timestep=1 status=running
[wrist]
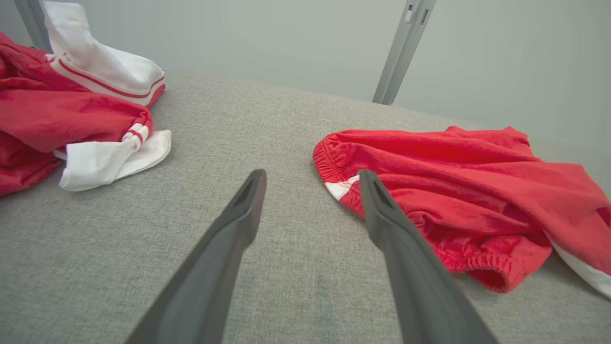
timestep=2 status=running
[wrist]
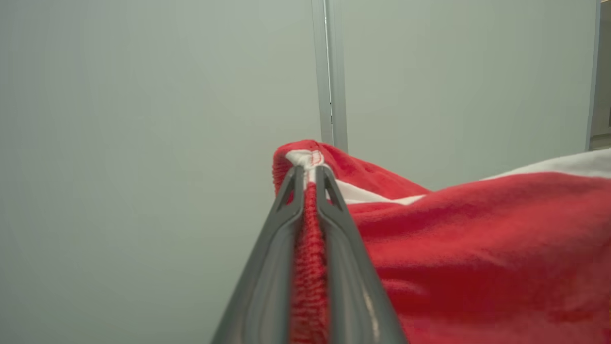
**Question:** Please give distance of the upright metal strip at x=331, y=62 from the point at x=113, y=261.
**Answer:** 62.5 cm or so.

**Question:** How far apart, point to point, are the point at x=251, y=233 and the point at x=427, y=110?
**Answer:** Straight line: 53.4 cm.

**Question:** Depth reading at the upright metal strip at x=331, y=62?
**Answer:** Looks like 54.1 cm.

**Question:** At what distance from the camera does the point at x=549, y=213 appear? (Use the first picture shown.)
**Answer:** 15.4 cm, roughly.

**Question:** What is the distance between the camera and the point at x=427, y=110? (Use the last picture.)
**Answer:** That's 63.4 cm.

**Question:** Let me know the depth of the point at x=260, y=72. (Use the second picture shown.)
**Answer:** 49.4 cm or so.

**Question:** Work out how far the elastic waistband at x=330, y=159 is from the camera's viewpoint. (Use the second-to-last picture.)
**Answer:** 20.8 cm from the camera.

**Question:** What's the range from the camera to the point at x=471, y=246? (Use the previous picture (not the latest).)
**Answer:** 15.9 cm from the camera.

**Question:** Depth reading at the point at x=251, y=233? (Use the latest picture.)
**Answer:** 57.9 cm, roughly.

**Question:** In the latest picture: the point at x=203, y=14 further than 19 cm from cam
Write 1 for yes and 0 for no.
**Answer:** 1

